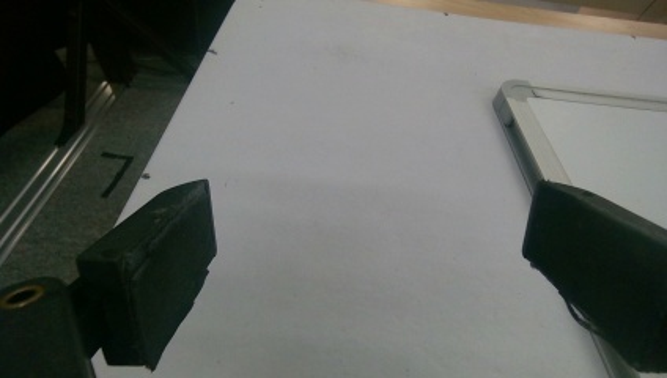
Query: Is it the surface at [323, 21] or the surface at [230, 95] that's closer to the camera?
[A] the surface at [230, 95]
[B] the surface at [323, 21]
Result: A
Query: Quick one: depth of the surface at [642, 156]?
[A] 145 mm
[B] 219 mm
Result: B
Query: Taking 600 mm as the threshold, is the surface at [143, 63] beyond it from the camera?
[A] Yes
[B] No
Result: A
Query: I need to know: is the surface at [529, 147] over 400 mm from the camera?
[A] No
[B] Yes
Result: A
